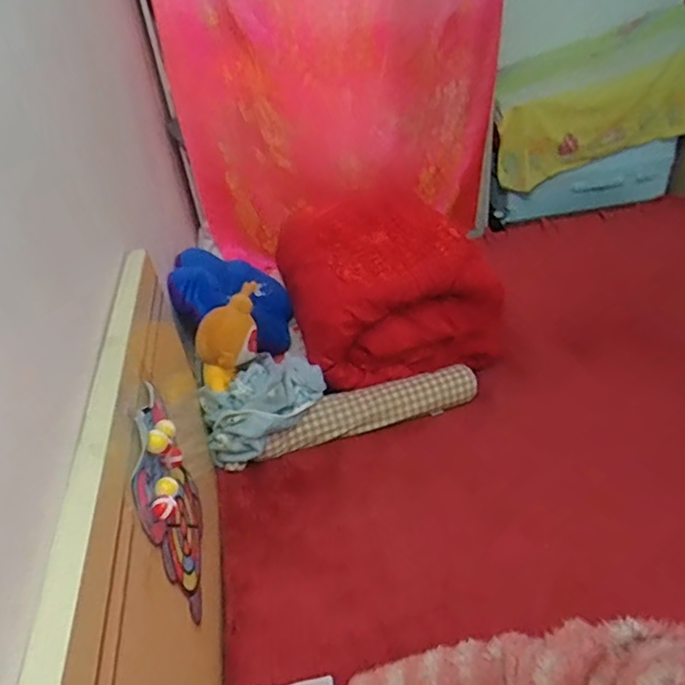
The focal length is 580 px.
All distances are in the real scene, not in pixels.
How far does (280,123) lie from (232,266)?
60.4 cm

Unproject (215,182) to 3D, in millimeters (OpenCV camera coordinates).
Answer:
(-403, -507, 1831)

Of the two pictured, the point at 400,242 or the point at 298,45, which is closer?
the point at 400,242

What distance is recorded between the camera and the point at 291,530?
1.130 m

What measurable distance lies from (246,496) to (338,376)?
0.327 meters

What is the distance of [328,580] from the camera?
1.057 meters

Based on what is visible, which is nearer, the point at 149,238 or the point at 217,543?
the point at 217,543

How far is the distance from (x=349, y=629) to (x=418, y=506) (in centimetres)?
26.4

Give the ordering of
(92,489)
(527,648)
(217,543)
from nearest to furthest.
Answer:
(527,648)
(92,489)
(217,543)

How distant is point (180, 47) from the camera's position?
166.9 centimetres

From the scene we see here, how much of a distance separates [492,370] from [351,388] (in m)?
0.358

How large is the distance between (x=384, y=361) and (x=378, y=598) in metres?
0.524

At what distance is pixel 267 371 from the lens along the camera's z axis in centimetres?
126.2

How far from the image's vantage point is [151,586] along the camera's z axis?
2.341ft

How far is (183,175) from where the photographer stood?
192.7 cm

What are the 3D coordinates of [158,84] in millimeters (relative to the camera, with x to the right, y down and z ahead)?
(-561, -789, 1764)

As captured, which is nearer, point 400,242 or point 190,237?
point 400,242

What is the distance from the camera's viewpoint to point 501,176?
6.908 feet

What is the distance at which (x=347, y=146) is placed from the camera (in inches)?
74.55

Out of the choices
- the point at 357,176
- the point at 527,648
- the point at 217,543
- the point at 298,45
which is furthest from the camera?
the point at 357,176

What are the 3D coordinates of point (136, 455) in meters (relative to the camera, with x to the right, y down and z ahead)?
(-0.266, 0.146, 0.746)

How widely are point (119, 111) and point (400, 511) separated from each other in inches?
46.87

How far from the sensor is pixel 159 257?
147.7 centimetres
